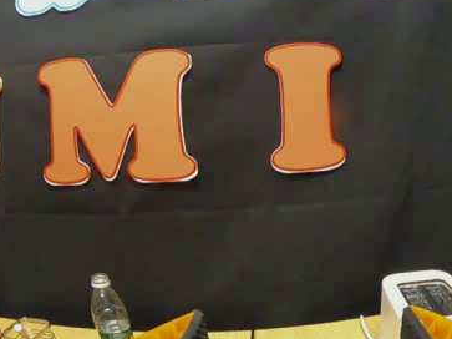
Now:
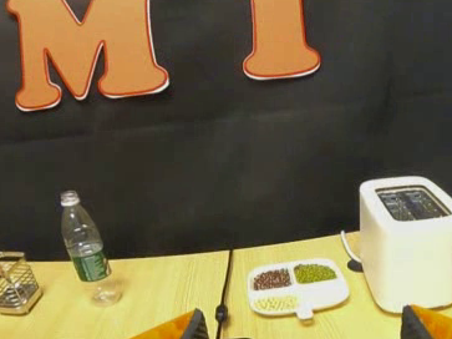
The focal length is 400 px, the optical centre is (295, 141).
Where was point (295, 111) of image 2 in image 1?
[320, 203]
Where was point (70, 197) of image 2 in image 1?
[100, 279]
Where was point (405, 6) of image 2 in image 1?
[429, 98]
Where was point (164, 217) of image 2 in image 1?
[188, 296]
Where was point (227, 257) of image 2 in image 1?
[249, 337]
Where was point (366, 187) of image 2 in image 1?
[388, 281]
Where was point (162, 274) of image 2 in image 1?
out of view
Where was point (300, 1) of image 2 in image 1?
[328, 95]
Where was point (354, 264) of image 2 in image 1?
out of view
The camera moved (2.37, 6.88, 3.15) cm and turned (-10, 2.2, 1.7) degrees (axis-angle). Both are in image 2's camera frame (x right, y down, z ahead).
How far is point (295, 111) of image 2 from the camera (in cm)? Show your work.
In image 1: (320, 203)
Lens distortion: too large to triangulate
Depth ≈ 86.3 cm
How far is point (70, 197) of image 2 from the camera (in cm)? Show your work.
In image 1: (100, 279)
Lens distortion: too large to triangulate
Depth ≈ 57.0 cm
